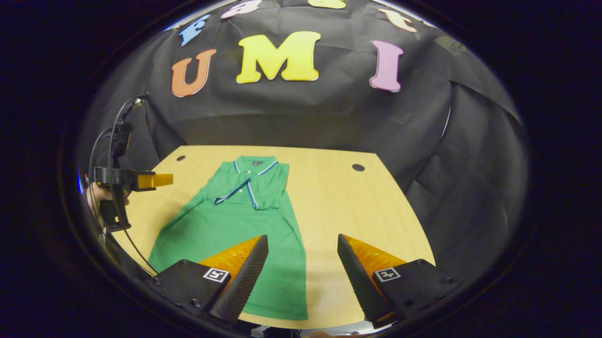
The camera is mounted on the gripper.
3D dist the surface at (x=352, y=248) to the surface at (x=333, y=275)	20.7 centimetres
the surface at (x=370, y=188) distance to camera	49.1 centimetres
camera-nearest of the surface at (x=327, y=147) and the surface at (x=327, y=165)	The surface at (x=327, y=165)
the surface at (x=277, y=82) depth estimate	51.6 centimetres
